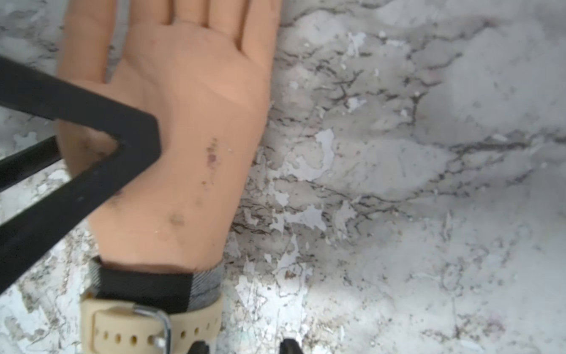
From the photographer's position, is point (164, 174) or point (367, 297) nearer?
point (164, 174)

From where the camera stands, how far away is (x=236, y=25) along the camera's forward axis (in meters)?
0.119

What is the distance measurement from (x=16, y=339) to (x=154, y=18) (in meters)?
0.189

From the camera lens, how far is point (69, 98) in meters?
0.070

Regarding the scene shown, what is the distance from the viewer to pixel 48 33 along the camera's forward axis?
0.457ft

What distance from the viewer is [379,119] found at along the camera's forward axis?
0.144m

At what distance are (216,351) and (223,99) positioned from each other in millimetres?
121

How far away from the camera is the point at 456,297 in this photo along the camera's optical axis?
0.476 ft

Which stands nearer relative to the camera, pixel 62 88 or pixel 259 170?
pixel 62 88

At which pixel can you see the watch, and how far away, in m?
(132, 333), 0.089 m

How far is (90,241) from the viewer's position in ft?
0.462

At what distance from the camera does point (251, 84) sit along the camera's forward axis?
11.2 centimetres

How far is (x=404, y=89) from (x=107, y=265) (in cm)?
14.6

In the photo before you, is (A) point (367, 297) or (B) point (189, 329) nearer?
(B) point (189, 329)

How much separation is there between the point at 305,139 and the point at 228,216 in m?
0.054

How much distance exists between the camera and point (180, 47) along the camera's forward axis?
4.26 inches

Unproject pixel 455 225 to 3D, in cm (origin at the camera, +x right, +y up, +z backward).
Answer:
(7.7, -2.2, -14.5)

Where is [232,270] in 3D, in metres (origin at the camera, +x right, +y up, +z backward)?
(-0.027, -0.046, -0.143)
